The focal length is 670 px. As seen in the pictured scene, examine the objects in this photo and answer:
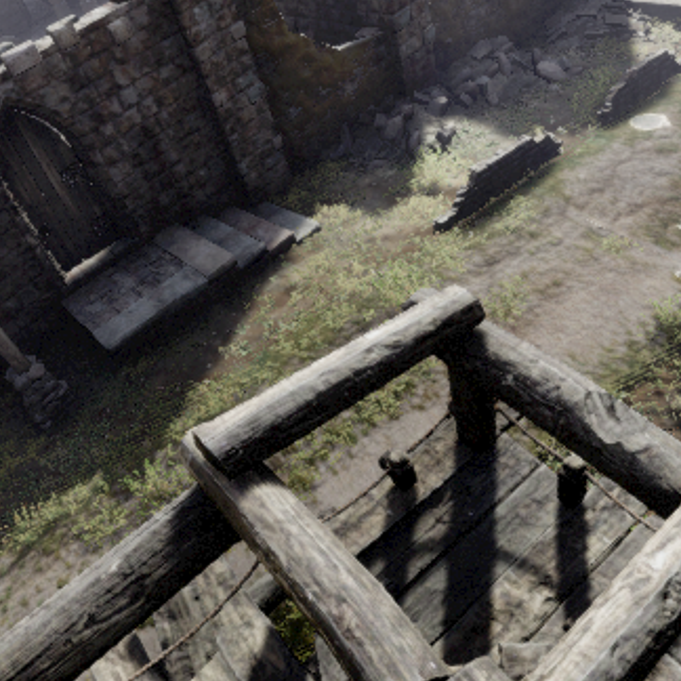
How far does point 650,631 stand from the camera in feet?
11.6

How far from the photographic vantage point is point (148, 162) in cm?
1425

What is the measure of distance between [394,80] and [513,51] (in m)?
4.38

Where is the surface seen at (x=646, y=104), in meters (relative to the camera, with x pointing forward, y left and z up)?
(16.54, -7.70, 6.01)

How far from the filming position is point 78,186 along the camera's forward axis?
45.2ft

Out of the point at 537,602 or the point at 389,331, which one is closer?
the point at 389,331

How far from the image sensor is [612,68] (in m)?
18.7

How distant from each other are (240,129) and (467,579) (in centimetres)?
1144

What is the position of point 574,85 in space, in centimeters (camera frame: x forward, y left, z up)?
(1812, -650, 714)

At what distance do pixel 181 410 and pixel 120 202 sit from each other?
5.01m

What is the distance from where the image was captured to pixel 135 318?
13.4 meters

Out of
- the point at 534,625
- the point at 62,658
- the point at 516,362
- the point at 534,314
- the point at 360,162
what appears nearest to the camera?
the point at 62,658

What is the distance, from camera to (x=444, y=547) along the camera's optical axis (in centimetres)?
700

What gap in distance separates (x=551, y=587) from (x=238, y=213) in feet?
37.8

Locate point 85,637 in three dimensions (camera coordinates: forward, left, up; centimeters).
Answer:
(473, 172, -197)

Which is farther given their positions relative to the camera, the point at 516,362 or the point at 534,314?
the point at 534,314

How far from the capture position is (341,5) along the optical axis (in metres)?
18.1

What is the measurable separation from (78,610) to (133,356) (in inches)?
365

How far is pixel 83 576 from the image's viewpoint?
4.96 m

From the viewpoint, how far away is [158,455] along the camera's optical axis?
1163 centimetres

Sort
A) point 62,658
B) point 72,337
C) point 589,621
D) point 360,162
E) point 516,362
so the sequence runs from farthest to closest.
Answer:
point 360,162 → point 72,337 → point 516,362 → point 62,658 → point 589,621

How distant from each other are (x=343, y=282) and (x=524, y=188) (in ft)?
15.6

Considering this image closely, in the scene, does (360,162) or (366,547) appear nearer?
(366,547)
